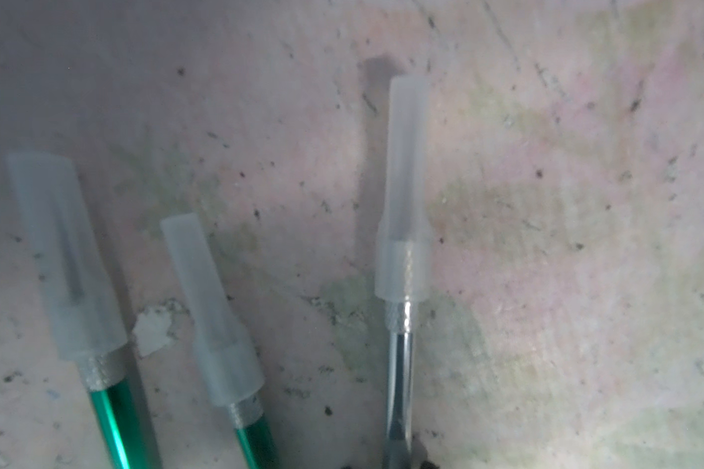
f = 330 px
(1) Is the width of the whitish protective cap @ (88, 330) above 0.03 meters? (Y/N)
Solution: N
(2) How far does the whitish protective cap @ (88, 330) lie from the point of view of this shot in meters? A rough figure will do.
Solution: about 0.08 meters
